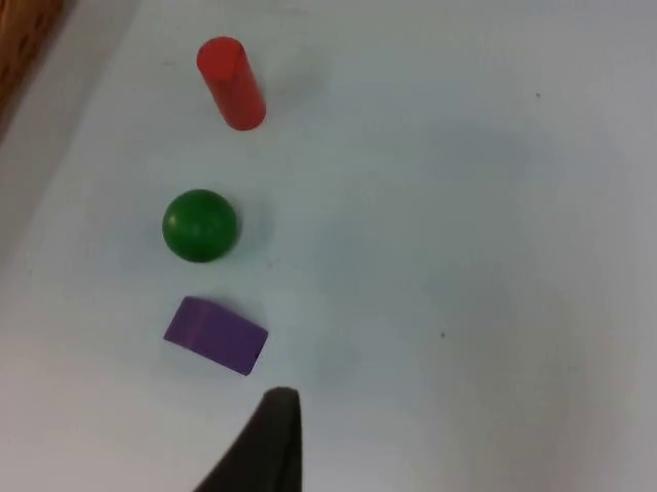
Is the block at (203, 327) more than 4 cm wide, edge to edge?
Nope
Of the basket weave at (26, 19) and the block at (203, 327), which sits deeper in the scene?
basket weave
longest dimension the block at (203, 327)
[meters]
0.056
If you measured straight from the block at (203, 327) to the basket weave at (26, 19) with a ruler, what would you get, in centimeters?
24.9
